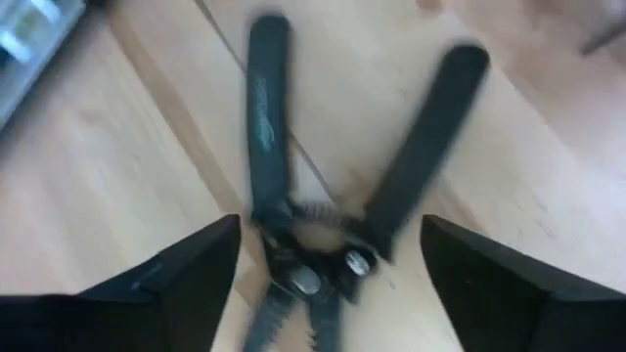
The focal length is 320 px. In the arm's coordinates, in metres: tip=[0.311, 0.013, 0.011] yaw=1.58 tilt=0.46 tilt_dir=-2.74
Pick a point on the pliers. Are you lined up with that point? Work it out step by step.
Pliers: at (323, 211)
Going straight down, the gripper lands at: (347, 221)
Error right in the picture ~ -0.011 m
Error up in the picture ~ 0.003 m
Picture right, in the arm's axes = (cos(yaw), sin(yaw)) = (cos(1.58), sin(1.58)) = (-0.009, 1.000)
Picture up, in the arm's axes = (-sin(yaw), cos(yaw)) = (-1.000, -0.009)
Move = error right * picture right + error up * picture up = -0.011 * (-0.009, 1.000) + 0.003 * (-1.000, -0.009) = (-0.003, -0.011) m
Target = tip + move = (0.311, 0.013) + (-0.003, -0.011) = (0.308, 0.002) m
Length of the move = sqrt((-0.003)**2 + (-0.011)**2) = 0.011 m
Lined up (within 0.02 m)? 0.011 < 0.02, so yes
